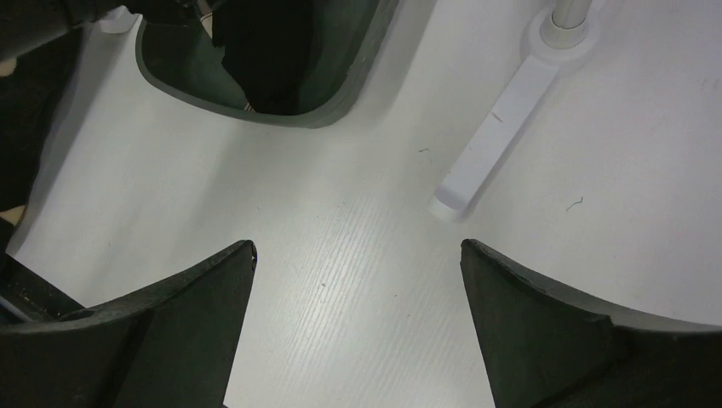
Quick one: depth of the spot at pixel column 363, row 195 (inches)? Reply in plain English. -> Looking through the camera, the spot at pixel column 363, row 195 is about 14.0 inches away.
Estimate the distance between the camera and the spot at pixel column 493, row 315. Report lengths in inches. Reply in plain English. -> The spot at pixel column 493, row 315 has a depth from the camera of 4.5 inches.
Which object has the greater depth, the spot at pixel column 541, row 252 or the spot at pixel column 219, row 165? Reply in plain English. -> Between the spot at pixel column 219, row 165 and the spot at pixel column 541, row 252, the one that lies farther from the camera is the spot at pixel column 219, row 165.
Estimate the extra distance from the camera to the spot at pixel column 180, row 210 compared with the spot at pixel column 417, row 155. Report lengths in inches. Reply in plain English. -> The depth offset of the spot at pixel column 180, row 210 relative to the spot at pixel column 417, row 155 is 2.4 inches.
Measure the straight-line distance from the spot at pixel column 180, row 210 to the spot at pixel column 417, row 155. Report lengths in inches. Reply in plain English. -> From the spot at pixel column 180, row 210 to the spot at pixel column 417, row 155 it is 10.5 inches.
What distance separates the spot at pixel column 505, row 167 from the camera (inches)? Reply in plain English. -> In this image, the depth of the spot at pixel column 505, row 167 is roughly 12.8 inches.
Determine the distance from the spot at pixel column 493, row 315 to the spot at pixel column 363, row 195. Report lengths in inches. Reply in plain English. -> Measured point to point, the spot at pixel column 493, row 315 and the spot at pixel column 363, row 195 are 9.8 inches apart.
